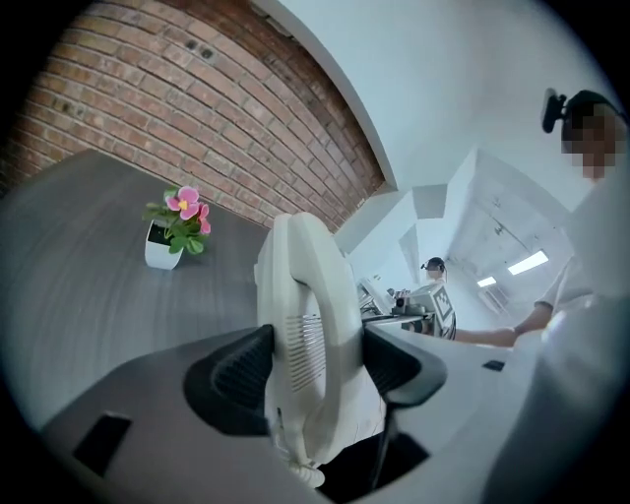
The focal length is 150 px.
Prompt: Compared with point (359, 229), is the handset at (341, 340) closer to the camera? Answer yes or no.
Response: yes

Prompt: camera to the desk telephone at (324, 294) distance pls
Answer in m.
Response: Around 0.082 metres.

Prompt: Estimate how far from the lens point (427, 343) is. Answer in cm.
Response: About 5.1 centimetres.

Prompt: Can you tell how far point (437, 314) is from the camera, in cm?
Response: 19.4 centimetres or so.

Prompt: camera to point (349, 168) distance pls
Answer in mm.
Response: 720 millimetres from the camera.

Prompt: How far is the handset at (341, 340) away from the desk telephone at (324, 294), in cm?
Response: The distance is about 2.7 centimetres.

